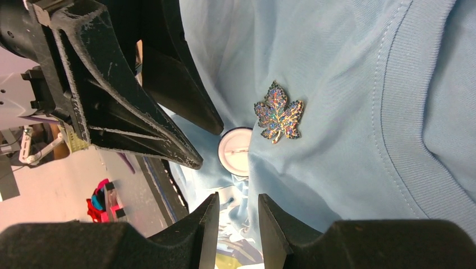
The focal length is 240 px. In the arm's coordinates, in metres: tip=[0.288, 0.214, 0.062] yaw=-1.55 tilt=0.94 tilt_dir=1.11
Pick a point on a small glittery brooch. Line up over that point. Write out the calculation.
Small glittery brooch: at (280, 117)
Spot straight below the gripper: (284, 175)
Error right in the image: about -0.008 m
Error up in the image: about 0.040 m
Image right, in the arm's axes = (cos(yaw), sin(yaw)) = (cos(-1.55), sin(-1.55)) = (0.021, -1.000)
Image up, in the arm's axes = (-sin(yaw), cos(yaw)) = (1.000, 0.021)
Move = error right * image right + error up * image up = -0.008 * (0.021, -1.000) + 0.040 * (1.000, 0.021) = (0.040, 0.009) m
Goal = tip + move = (0.288, 0.214) + (0.040, 0.009) = (0.328, 0.223) m
Length of the move = sqrt(0.040^2 + 0.009^2) = 0.041 m
Lined up already (within 0.02 m)? 0.041 >= 0.02, so no
